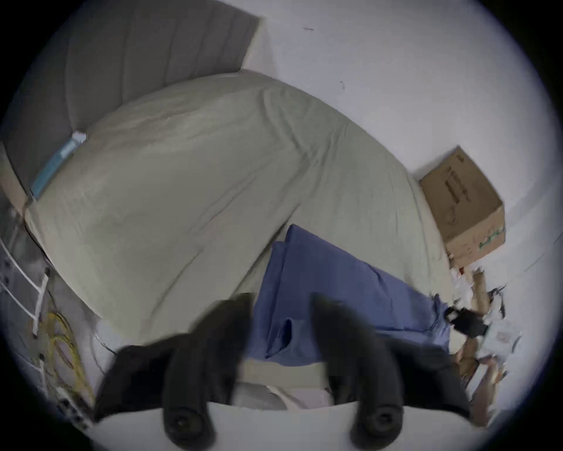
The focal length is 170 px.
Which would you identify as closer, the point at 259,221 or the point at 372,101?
the point at 259,221

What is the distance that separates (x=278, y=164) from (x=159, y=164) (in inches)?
7.85

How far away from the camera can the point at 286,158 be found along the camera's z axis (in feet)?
1.021

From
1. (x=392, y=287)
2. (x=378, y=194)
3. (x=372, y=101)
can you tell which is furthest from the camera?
(x=372, y=101)

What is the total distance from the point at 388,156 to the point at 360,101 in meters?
0.378

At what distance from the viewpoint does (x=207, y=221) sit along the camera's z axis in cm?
18.3

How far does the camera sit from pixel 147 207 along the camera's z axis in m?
0.155

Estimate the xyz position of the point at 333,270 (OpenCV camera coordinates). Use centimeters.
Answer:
(6.2, 5.4, 19.1)

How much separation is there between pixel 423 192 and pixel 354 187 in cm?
106.8

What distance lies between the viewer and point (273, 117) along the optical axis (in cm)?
39.1

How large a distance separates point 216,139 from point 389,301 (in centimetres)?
41.4

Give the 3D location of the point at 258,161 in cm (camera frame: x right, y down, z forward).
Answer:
(-4.0, -11.1, 27.2)

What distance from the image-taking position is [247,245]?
19.0 cm

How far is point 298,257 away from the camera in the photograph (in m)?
0.179

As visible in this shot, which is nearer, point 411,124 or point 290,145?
point 290,145

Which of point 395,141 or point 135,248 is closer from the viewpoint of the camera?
point 135,248

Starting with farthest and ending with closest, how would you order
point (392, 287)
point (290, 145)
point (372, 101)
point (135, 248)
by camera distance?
point (372, 101) → point (290, 145) → point (392, 287) → point (135, 248)

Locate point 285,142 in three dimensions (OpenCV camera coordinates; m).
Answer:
(0.008, -0.185, 0.341)

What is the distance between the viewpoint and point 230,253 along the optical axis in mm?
177

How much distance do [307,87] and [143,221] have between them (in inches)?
42.55

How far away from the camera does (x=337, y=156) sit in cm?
42.4

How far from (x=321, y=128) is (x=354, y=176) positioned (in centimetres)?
22.1

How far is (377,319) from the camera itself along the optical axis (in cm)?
19.8
